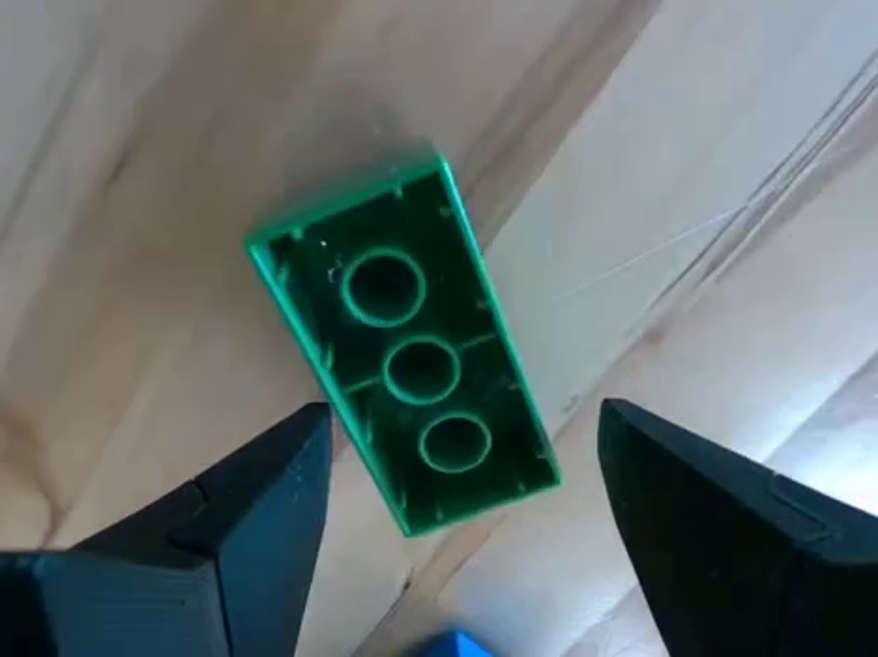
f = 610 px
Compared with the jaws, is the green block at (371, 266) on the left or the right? left
